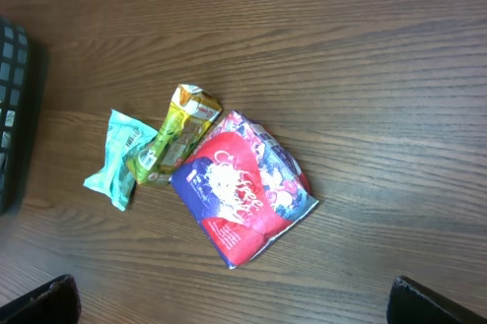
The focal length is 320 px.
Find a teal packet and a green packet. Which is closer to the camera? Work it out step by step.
Teal packet: at (130, 133), depth ≈ 44.8 cm
Green packet: at (193, 112), depth ≈ 37.9 cm
Depths: 37.9 < 44.8
Closer to the camera: green packet
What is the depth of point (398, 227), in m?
0.320
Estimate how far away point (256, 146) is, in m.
0.332
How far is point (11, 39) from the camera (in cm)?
51.1
